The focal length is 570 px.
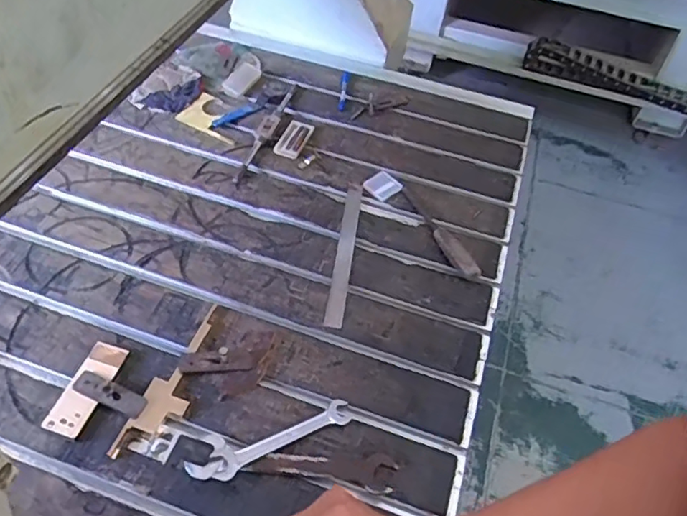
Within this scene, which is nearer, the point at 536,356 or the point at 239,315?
the point at 239,315

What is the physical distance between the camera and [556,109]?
2.390 metres

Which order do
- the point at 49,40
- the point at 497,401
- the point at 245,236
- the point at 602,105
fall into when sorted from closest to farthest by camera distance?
the point at 49,40
the point at 245,236
the point at 497,401
the point at 602,105

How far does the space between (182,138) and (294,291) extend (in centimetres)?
43.2

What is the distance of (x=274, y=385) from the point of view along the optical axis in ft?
2.594

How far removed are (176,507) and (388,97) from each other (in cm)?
91.4

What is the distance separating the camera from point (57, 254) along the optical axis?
0.890 meters

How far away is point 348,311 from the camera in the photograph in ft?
2.879

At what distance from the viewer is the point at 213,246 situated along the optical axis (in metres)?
0.935

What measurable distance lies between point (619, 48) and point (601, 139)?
14.32 inches

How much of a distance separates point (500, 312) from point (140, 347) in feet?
4.290

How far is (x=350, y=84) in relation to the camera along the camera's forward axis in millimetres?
1274

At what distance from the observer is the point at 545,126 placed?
2.468 meters

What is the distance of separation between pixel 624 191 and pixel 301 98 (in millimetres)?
1588

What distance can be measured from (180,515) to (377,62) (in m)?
1.072

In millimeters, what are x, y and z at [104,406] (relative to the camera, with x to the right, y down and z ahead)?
(-309, 191, 732)

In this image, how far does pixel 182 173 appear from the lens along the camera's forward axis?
40.82 inches

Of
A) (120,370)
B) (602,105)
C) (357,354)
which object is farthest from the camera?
(602,105)

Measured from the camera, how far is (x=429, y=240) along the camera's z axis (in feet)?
3.232

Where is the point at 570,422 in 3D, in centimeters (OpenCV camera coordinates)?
(63.2, 46.0, 161.3)

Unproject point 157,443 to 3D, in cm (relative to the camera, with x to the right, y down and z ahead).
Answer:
(-23.6, 23.5, 72.1)

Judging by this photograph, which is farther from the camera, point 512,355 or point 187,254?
point 512,355

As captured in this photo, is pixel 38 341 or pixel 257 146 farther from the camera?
pixel 257 146
